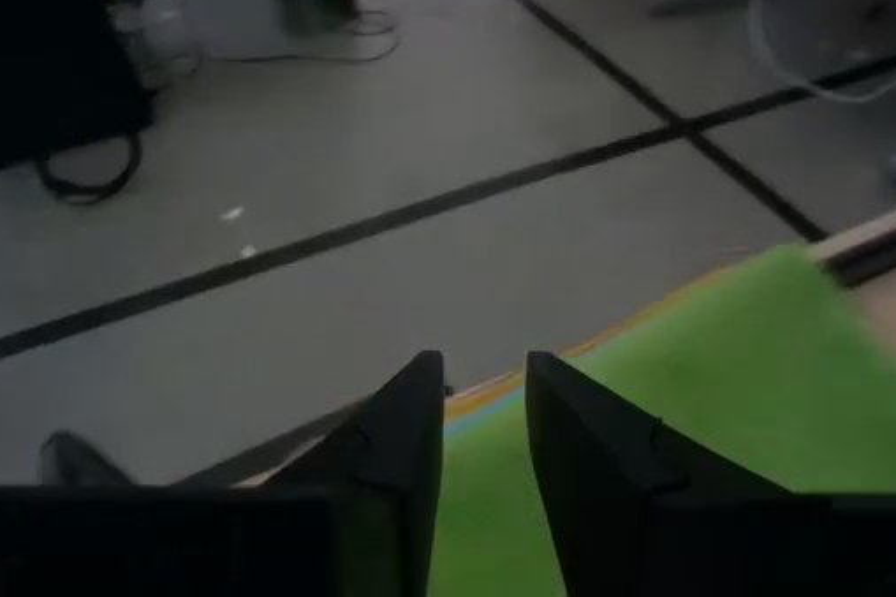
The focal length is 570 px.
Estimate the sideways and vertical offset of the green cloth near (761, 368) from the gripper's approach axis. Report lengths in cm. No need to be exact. 11 centimetres right, 5 centimetres down
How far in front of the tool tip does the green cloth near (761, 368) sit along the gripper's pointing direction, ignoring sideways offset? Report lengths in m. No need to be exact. 0.10 metres
